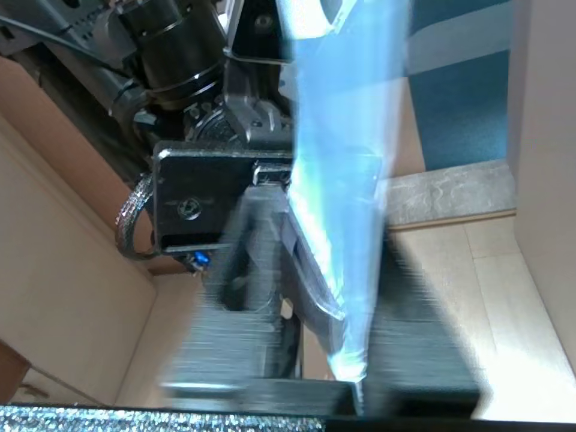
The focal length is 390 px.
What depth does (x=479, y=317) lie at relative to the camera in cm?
94.2

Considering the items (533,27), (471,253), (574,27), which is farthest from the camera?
(471,253)

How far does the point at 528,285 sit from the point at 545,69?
0.512 m

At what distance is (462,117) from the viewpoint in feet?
4.603

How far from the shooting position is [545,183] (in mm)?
785

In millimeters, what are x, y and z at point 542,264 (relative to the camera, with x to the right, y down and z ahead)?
(561, 107, 877)

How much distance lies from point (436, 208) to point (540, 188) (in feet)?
1.332

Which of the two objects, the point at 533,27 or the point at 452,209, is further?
the point at 452,209

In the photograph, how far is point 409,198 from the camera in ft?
4.195

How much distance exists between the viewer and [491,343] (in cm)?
89.2

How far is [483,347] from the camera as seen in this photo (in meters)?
0.893

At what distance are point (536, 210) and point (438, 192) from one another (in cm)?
39.6

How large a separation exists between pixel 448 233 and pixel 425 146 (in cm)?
42.6

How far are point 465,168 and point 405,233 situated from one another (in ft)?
1.002

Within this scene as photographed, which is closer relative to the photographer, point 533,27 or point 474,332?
point 533,27

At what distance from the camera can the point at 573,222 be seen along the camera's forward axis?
68.2 centimetres

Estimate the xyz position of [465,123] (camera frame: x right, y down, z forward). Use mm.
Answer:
(630, -328, 1401)

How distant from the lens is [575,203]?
658mm

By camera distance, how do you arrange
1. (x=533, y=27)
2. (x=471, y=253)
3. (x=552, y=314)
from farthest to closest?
1. (x=471, y=253)
2. (x=552, y=314)
3. (x=533, y=27)

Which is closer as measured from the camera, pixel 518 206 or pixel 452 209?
pixel 518 206

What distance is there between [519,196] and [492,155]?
0.326 meters

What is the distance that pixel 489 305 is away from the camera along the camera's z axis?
951mm

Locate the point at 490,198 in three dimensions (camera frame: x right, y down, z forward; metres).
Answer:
(0.585, -0.051, 1.146)
